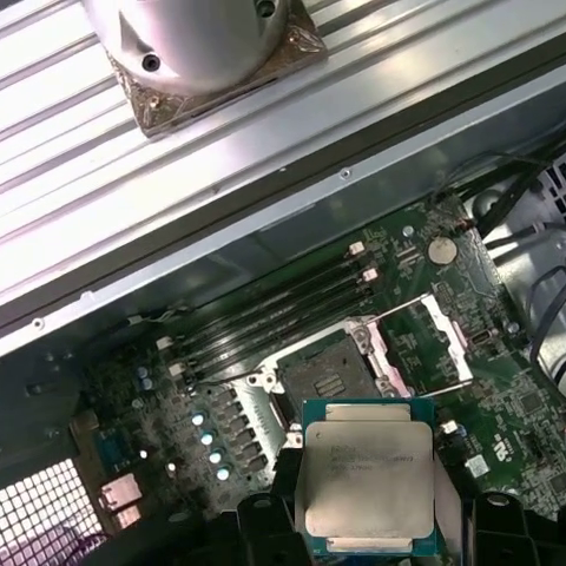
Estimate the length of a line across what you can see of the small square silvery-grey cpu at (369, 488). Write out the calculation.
Physical size ≈ 3.8 cm
Endpoints: (369, 421), (369, 539)
Apparent size = 539 - 421 = 118 px
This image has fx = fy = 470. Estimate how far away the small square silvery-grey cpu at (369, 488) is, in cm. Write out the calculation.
Distance = focal length × physical size / apparent size = 470 × 3.8 / 118 = 15.1 cm
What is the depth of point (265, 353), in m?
0.331
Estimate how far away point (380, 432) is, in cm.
15.5
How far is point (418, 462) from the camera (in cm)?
15.4
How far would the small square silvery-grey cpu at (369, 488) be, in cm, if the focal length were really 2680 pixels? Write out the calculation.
Distance = focal length × physical size / apparent size = 2680 × 3.8 / 118 = 86.3 cm
